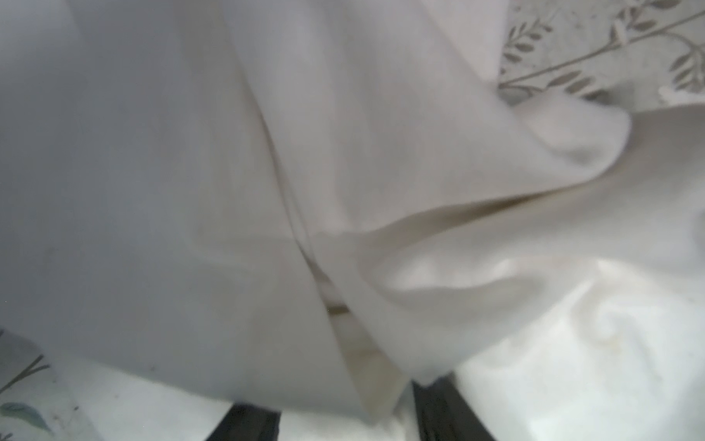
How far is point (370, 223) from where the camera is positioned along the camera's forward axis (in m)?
0.092

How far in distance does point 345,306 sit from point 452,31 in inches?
3.64

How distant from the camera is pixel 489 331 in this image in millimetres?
93

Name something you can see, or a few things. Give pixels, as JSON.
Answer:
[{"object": "off-white t-shirt", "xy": [337, 185]}]

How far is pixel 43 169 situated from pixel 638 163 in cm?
20.6

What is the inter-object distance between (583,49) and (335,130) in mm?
79

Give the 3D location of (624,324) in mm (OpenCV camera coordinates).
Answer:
(88, 31, 87)

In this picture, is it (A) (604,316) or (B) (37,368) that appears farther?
(B) (37,368)

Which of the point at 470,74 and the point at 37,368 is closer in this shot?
the point at 470,74

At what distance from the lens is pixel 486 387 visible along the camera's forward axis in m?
0.097

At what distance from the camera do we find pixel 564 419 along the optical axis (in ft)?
0.310

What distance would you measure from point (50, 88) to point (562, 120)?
6.94 inches

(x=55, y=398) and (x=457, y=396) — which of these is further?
(x=55, y=398)

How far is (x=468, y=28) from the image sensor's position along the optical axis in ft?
0.267

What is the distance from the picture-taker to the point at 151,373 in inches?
4.16

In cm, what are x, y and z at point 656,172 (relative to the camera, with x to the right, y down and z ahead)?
(9.5, -1.4, 8.3)

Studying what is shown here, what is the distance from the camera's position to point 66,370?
0.359 feet

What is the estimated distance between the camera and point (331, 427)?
3.97 inches
